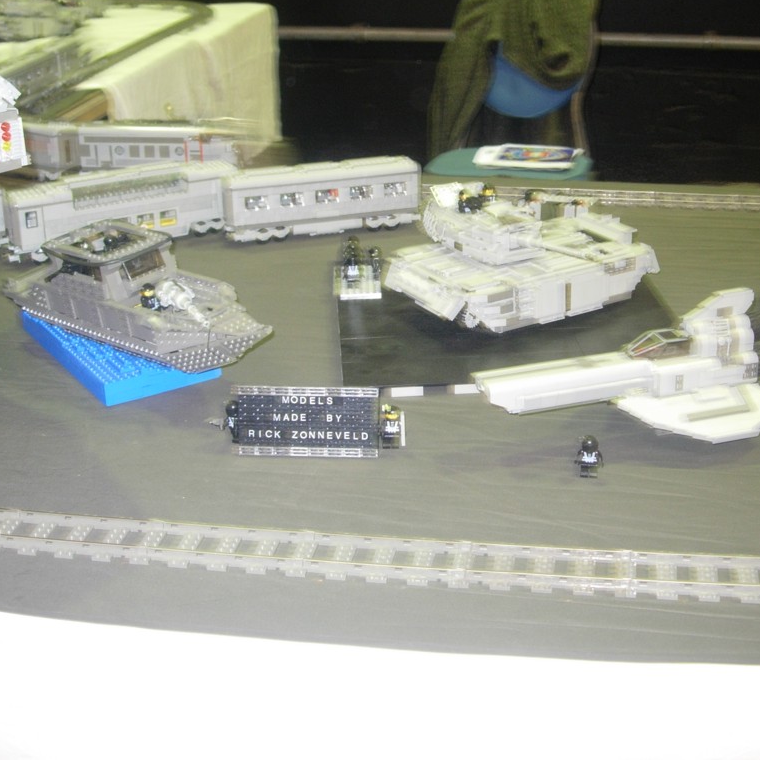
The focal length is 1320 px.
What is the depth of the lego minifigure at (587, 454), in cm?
118.1
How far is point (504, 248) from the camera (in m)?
1.49
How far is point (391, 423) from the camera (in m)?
1.22
